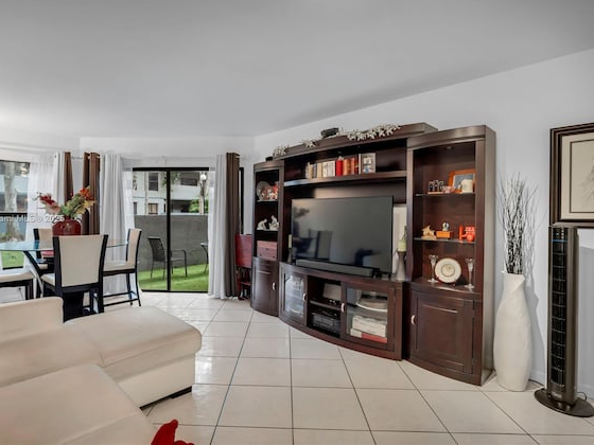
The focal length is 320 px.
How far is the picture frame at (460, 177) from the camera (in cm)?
284.8
